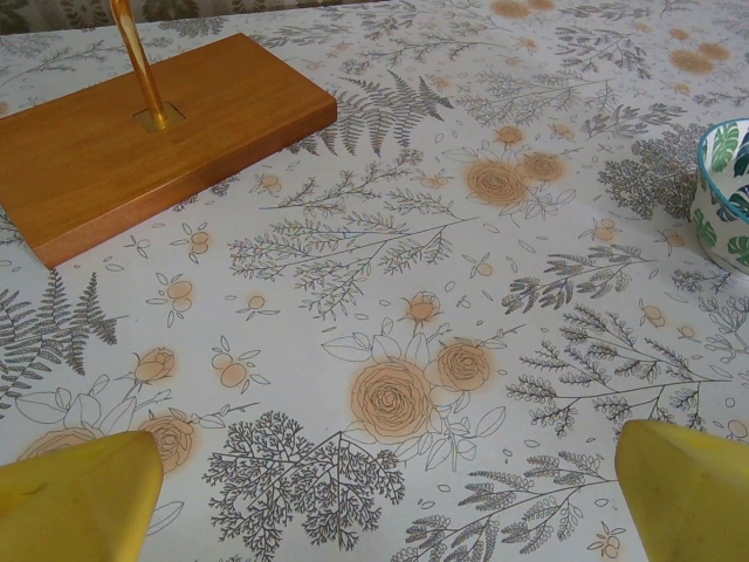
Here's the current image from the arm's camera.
[request] distance from fingertips to the leaf-patterned bowl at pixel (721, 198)? Tell me briefly.
[reply] 24.5 cm in a straight line.
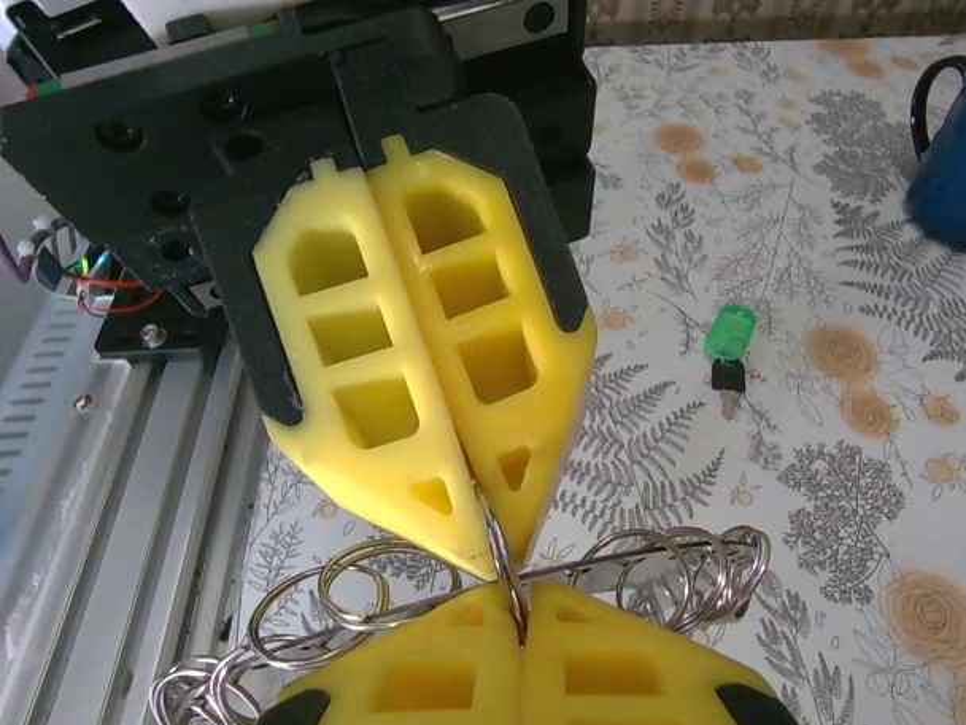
[request] distance from fingertips to the green key? Tell me briefly.
[reply] 30.0 cm in a straight line.
